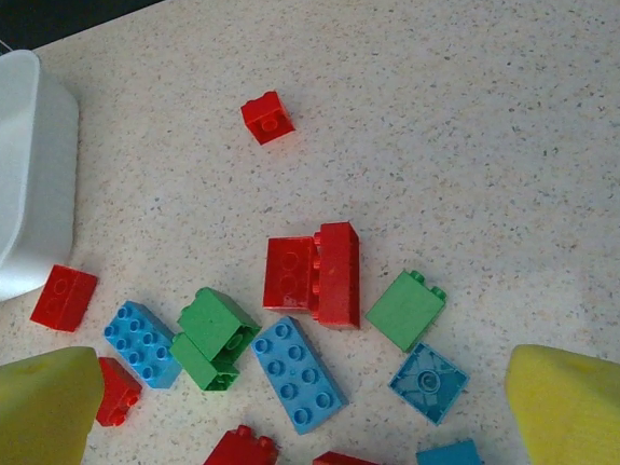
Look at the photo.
Input: After a vertical flip (top swapped with bottom), which half of the image would the part of the white tub @ 3,185 be in, right or left? Answer in JSON.
Output: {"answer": "left"}
Input: Which way do you tap the green brick @ 407,309, left or right in this view, to close the gap between it and the lone red brick @ 269,118? Answer in JSON.
Output: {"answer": "left"}
Input: Is the x-value of the long blue brick @ 299,373 larger than that of the green brick @ 407,309 in the image? Answer in JSON.
Output: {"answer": "no"}
Input: Which way, left or right, should the white tub @ 3,185 be pushed, as seen from the camera, to bring it to the middle of the picture? Answer in JSON.
Output: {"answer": "right"}
